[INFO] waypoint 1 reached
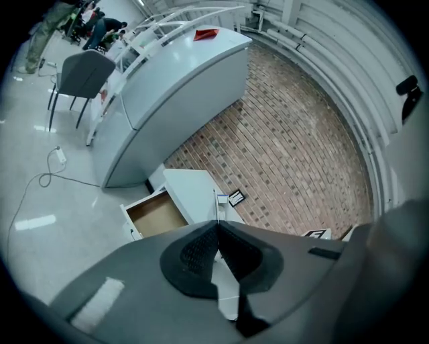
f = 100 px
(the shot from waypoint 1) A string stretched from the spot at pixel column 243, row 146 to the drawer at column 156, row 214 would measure 0.88 m.
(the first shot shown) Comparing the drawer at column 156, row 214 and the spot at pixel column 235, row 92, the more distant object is the spot at pixel column 235, row 92.
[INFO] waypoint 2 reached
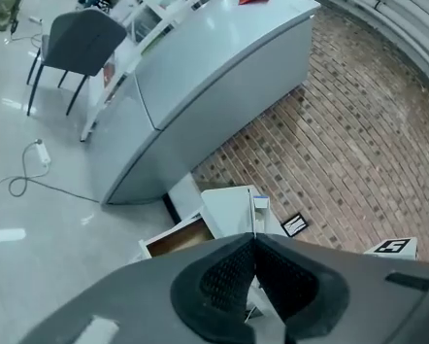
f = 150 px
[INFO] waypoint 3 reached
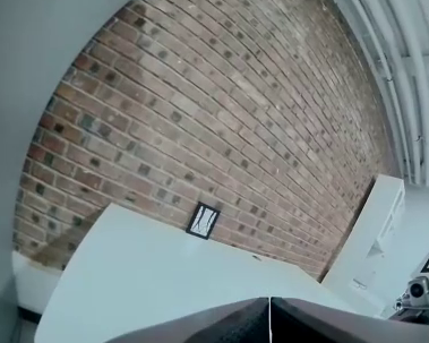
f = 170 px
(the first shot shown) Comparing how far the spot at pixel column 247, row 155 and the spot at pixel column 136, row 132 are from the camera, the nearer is the spot at pixel column 136, row 132.
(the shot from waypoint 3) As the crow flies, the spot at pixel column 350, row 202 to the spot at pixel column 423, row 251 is 1.51 m.
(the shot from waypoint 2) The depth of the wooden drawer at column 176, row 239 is 0.59 m.
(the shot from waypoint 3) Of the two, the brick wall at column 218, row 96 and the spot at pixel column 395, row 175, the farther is the spot at pixel column 395, row 175.
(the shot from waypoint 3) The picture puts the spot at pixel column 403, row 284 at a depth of 0.92 m.
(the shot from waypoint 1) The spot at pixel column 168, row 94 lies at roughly 0.45 m from the camera.
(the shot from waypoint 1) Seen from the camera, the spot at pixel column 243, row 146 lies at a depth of 0.93 m.
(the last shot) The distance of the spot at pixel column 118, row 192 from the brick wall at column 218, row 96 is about 0.56 m.
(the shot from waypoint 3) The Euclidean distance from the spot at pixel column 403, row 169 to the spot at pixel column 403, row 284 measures 1.70 m.
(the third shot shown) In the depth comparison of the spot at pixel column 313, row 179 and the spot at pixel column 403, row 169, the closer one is the spot at pixel column 313, row 179.
